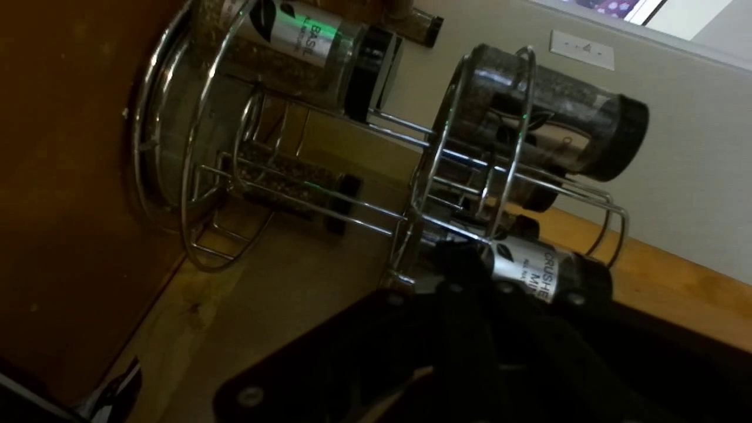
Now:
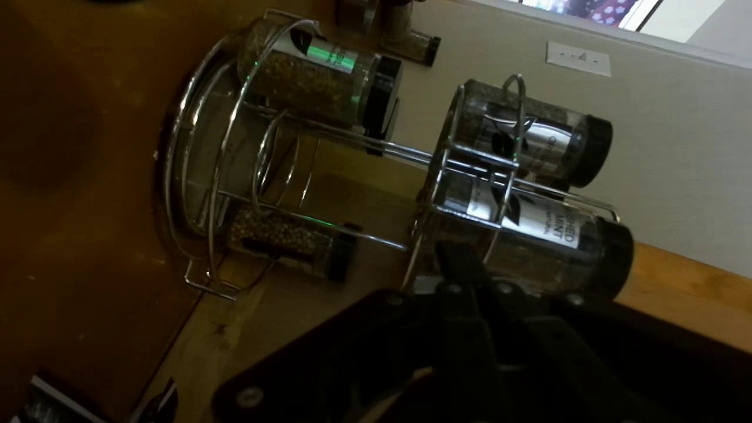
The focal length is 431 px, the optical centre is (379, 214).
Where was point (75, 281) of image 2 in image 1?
[26, 248]
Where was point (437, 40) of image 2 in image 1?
[440, 20]
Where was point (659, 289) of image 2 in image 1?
[652, 288]
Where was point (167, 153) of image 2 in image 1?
[137, 113]
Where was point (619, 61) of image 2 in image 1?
[623, 55]
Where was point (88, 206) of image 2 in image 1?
[42, 164]
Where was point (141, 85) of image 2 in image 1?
[108, 31]
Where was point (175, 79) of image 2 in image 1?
[149, 30]
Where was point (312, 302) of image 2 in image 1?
[294, 284]
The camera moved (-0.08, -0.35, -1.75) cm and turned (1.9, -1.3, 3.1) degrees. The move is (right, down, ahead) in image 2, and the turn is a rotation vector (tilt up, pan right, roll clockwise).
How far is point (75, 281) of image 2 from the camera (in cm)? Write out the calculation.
Same point in image 1: (26, 248)
Lens distortion: small
Corrected for the turn = (26, 248) rotated by (-1.9, 1.3, -3.1) degrees = (43, 280)
Disparity in x = 43 − 75 = -32 px
Pixels from centre = 43 − 379 = -336 px
Depth = (focal length × move right − pixels from centre × move ahead) ÷ disparity = (431 × (-0.08) − (-336) × (-1.75)) ÷ (-32) = (-34.48 − 588) ÷ (-32) = -622.48 ÷ (-32) = 19.5 cm
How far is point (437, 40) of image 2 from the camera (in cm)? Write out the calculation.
Same point in image 1: (440, 20)
Lens distortion: small
Corrected for the turn = (440, 20) rotated by (-1.9, 1.3, -3.1) degrees = (439, 33)
Disparity in y = 33 − 40 = -7 px, too small to triangulate
Depth by eye ≈ 66.7 cm
